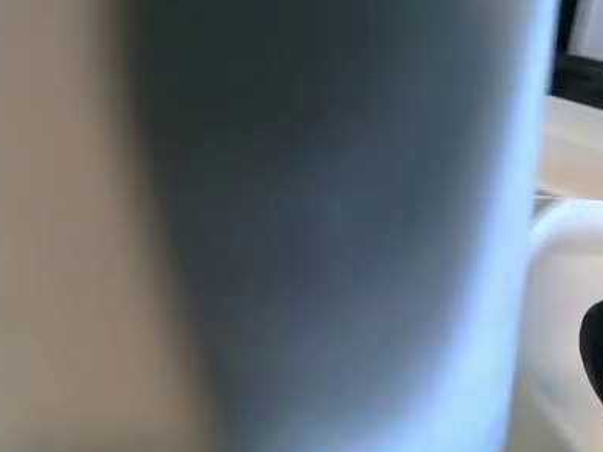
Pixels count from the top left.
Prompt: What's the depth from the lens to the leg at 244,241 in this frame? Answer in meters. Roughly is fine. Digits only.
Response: 0.07

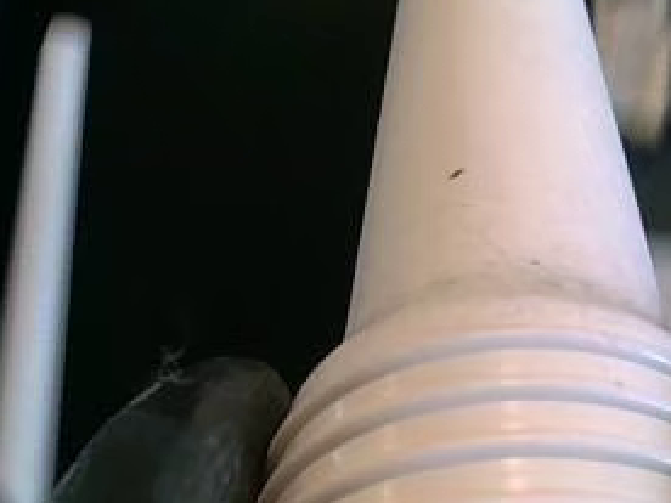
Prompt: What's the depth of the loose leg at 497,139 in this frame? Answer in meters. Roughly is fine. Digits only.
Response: 0.10

